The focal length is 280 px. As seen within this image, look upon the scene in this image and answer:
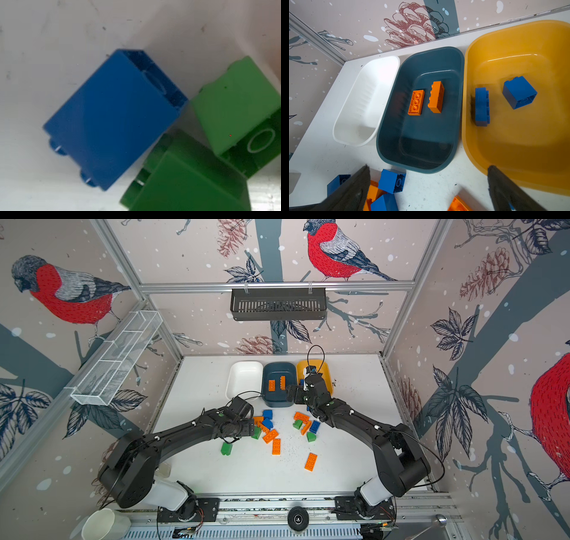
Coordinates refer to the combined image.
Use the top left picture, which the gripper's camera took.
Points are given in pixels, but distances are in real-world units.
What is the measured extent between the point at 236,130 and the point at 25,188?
107mm

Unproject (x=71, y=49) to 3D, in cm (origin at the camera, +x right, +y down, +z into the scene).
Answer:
(-2.9, -2.5, 14.6)

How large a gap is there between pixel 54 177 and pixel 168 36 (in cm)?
8.2

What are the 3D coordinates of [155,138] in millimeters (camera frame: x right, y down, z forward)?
(6, 11, 110)

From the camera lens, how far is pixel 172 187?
11.0 centimetres

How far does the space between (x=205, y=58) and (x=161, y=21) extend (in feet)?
0.085

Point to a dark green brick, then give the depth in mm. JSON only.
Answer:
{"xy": [186, 206], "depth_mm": 109}

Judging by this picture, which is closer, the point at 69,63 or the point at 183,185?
the point at 183,185

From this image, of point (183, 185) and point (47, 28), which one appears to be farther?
point (47, 28)

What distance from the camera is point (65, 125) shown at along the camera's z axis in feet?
0.385

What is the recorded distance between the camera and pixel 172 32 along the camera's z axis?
0.132 m

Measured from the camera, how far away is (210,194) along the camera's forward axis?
106 millimetres

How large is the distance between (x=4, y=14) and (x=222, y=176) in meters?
0.119

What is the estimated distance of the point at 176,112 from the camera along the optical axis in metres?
0.106

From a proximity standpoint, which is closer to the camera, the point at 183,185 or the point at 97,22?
the point at 183,185

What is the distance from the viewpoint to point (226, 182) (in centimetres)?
11.2

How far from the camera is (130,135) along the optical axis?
0.112 meters

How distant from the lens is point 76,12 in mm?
143
